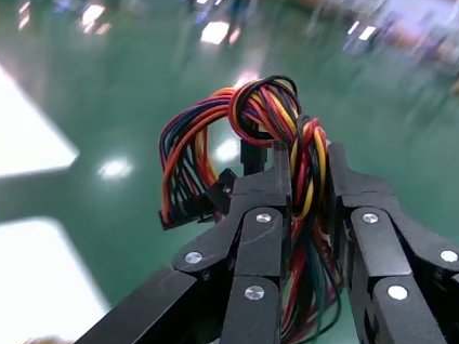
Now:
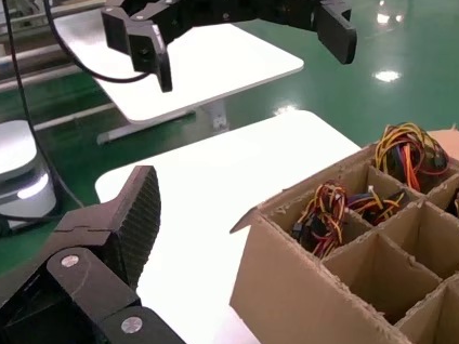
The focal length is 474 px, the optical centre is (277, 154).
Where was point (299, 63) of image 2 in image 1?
[68, 158]
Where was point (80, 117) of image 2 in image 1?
out of view
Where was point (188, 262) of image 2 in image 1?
out of view
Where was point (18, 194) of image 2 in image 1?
out of view
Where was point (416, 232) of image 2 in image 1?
out of view
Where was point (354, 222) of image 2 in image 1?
out of view
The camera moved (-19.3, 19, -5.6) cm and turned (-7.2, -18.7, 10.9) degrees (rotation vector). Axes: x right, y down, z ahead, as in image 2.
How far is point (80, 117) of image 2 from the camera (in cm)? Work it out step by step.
Same point in image 1: out of view, so can't triangulate
Estimated depth ≈ 258.5 cm
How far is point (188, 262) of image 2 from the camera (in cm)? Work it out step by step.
Same point in image 1: out of view, so can't triangulate
Estimated depth ≈ 80.1 cm
